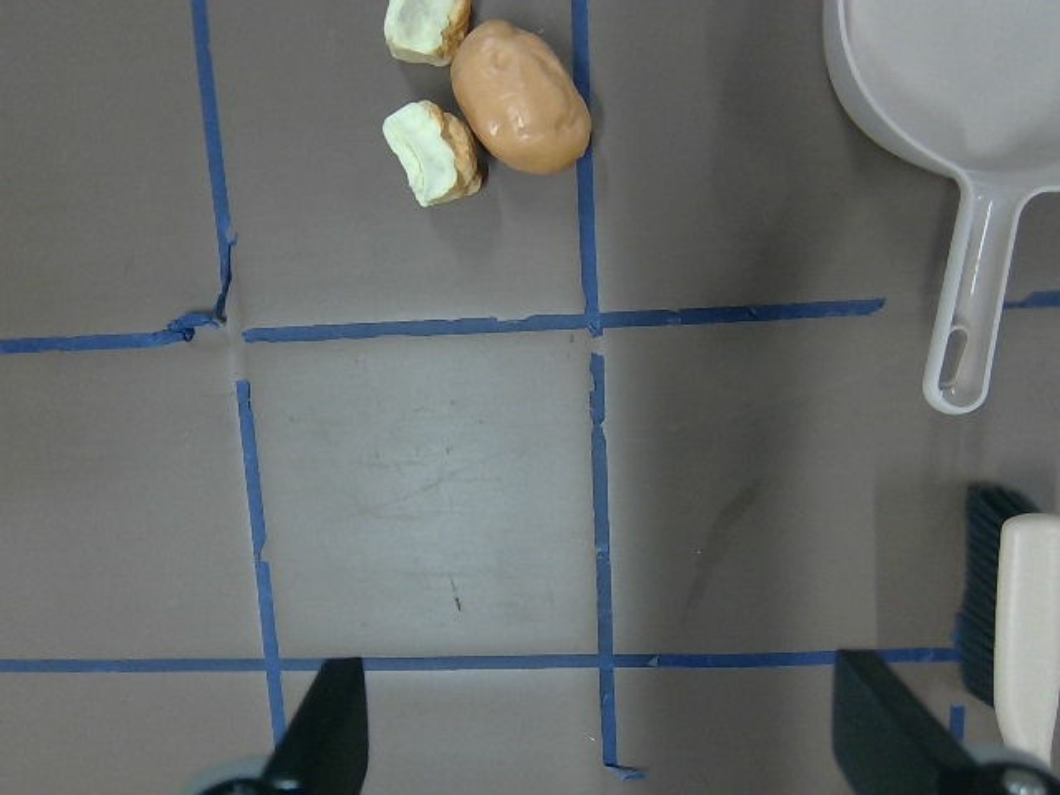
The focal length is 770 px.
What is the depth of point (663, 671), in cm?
53.6
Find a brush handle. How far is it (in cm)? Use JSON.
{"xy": [1029, 558], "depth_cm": 45.2}
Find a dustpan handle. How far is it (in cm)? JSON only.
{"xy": [987, 216], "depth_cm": 41.3}
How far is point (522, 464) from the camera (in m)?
0.518
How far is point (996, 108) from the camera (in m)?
0.461
